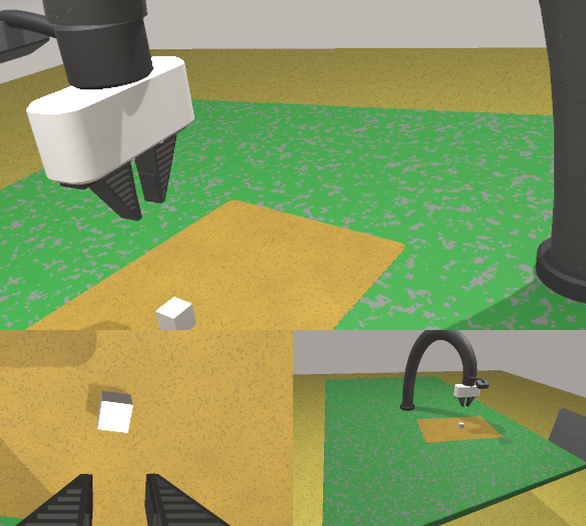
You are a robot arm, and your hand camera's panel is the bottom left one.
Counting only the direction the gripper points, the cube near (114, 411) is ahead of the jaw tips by 9.9 centimetres.
